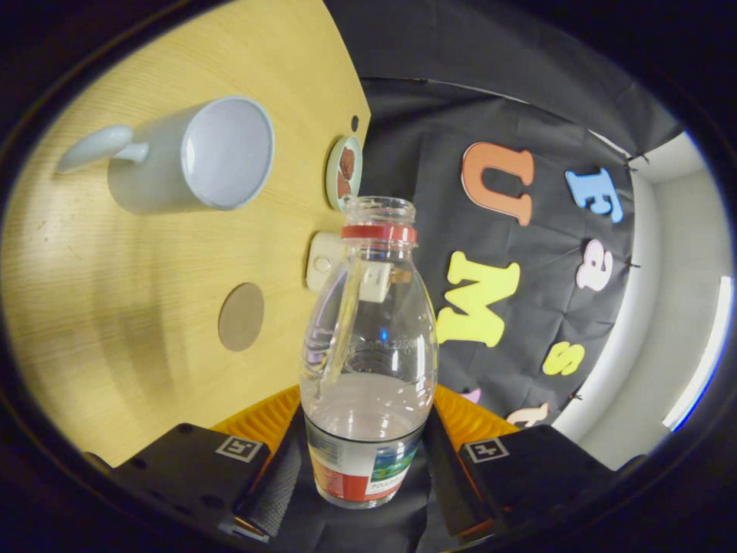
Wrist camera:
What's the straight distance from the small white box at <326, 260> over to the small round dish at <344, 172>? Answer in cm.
Estimated: 26cm.

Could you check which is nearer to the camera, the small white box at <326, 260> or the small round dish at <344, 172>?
The small white box, it seems.

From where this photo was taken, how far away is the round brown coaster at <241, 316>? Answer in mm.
Estimated at 303mm.

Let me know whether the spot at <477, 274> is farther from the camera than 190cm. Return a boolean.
False

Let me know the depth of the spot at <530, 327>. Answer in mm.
The spot at <530, 327> sits about 828mm away.

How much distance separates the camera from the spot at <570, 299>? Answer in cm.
About 80cm from the camera.

